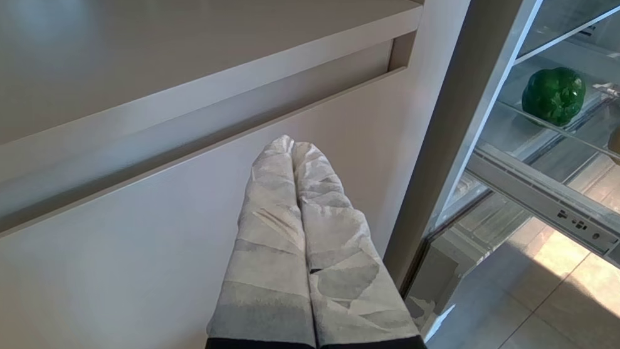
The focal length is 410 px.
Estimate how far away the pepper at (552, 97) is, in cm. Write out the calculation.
Physical size ~ 8.4 cm
Edges: (543, 119), (567, 67)
Apparent size = sqrt((567 - 543)**2 + (119 - 67)**2) = 57 px
Depth = focal length * physical size / apparent size = 410 * 8.4 / 57 = 60.4 cm
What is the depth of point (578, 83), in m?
0.59
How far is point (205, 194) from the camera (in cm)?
25.8
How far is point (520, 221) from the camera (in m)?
0.56
